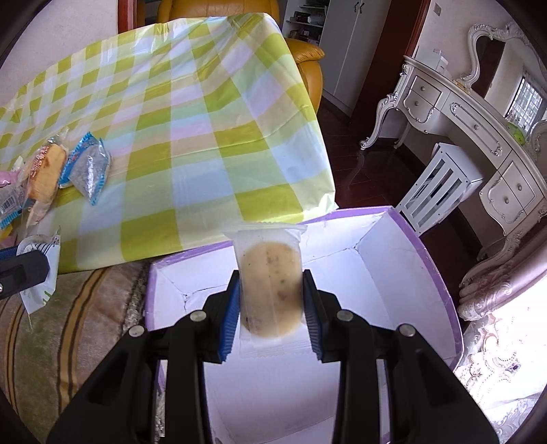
distance camera to point <192, 150> (inches): 8.7
depth at the tabletop near <191, 137> (inches): 9.3
the pale round cake near <270, 290> camera depth (inches): 4.2
farthest of point <440, 142> and point <280, 205>: point <440, 142>
depth gap point <343, 175> vs point <261, 230> (inches): 42.2
depth to point <161, 203> (inches): 7.0
depth at point <262, 128> (inches): 9.7
